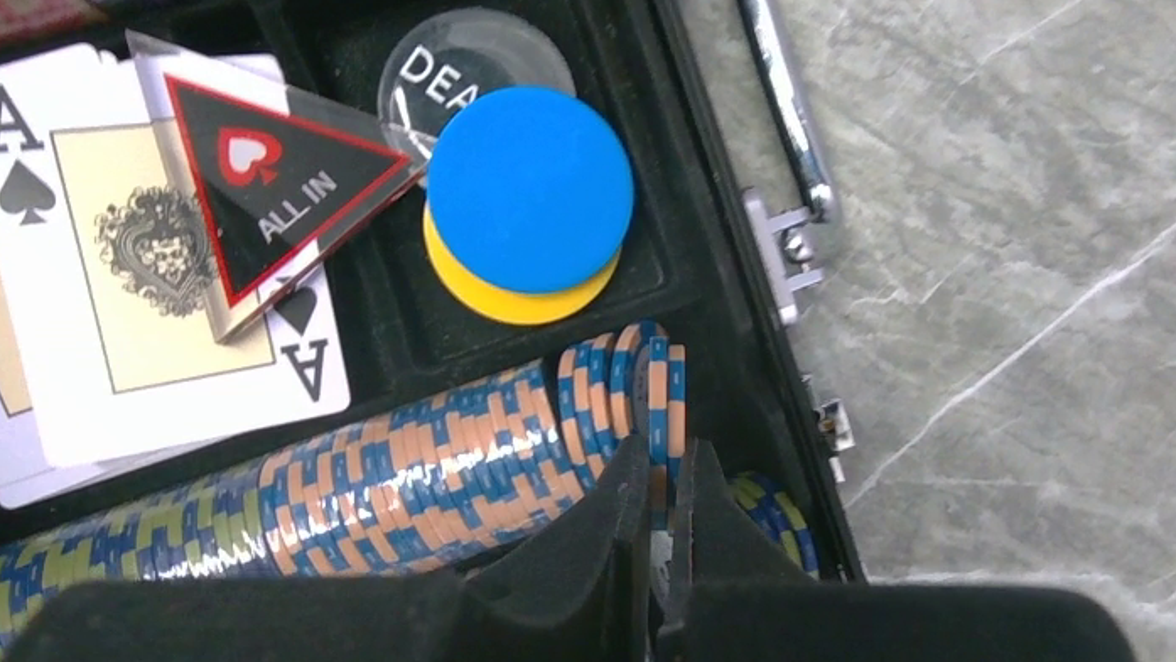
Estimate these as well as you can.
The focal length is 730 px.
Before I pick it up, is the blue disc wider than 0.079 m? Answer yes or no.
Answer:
no
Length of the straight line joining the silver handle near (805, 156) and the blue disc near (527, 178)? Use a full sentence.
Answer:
Taking depth into account, the silver handle near (805, 156) and the blue disc near (527, 178) are 0.076 m apart.
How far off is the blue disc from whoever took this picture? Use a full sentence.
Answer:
From where the picture was taken, the blue disc is about 0.177 m away.
